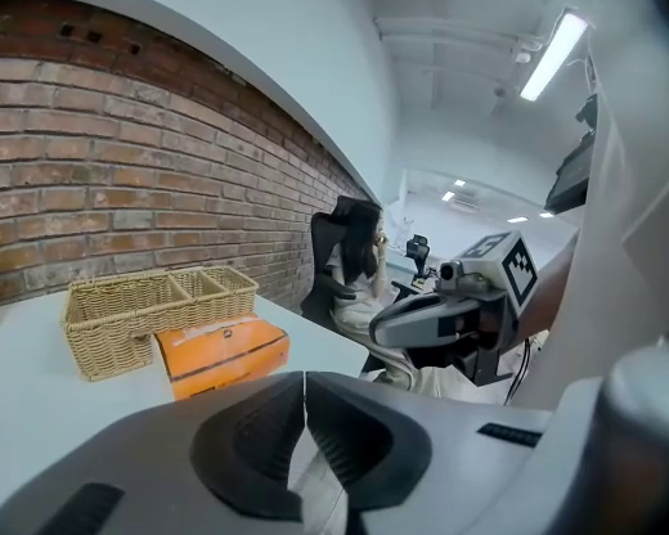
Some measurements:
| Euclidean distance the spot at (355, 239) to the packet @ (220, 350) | 0.90 metres. |
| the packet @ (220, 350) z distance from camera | 0.17 metres. |
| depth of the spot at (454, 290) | 0.21 metres. |
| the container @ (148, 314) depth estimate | 0.17 metres. |
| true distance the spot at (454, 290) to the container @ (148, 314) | 0.36 metres. |
